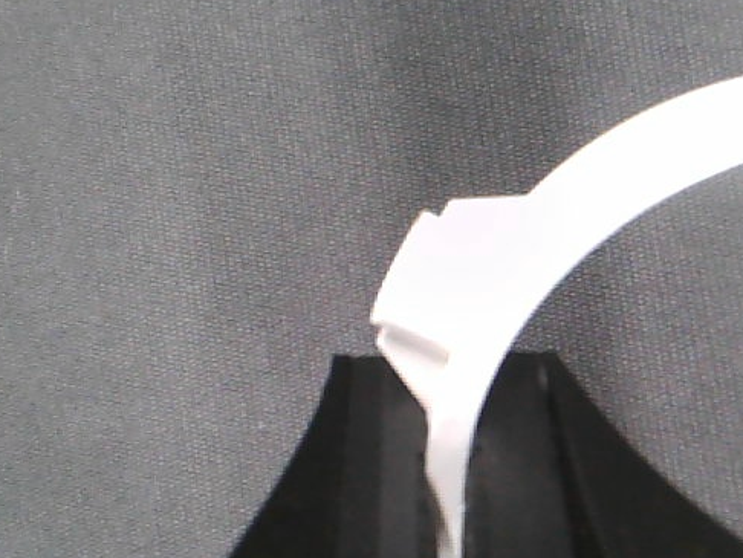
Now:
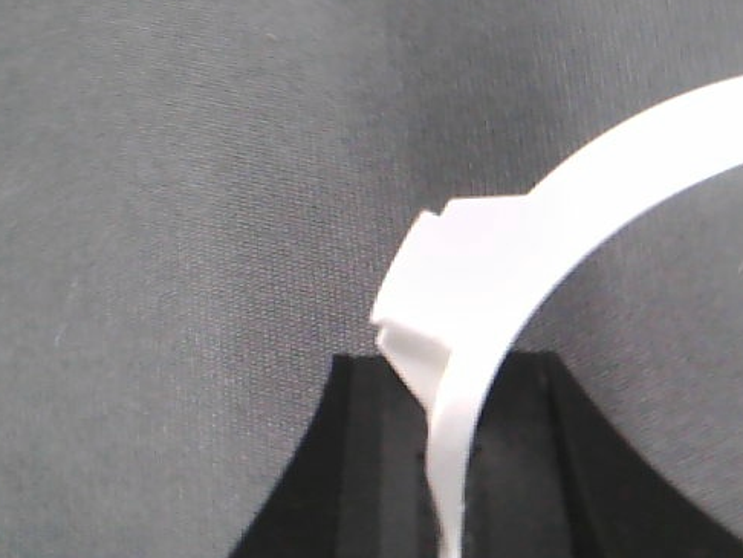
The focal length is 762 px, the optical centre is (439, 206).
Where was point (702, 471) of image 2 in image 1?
[695, 353]
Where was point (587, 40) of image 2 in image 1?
out of view
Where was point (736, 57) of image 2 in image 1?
out of view
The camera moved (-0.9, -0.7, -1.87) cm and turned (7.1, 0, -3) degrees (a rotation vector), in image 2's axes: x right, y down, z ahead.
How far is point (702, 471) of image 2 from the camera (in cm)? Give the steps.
Match in image 1: (695, 353)
Lens distortion: small
Corrected for the turn = (695, 353) rotated by (-7.1, 0, 3) degrees = (693, 468)
Parallax in x = 693 − 702 = -9 px, too small to triangulate
Depth ≈ 23.7 cm
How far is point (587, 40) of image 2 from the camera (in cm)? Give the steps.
Match in image 1: out of view, so can't triangulate
Depth ≈ 25.4 cm
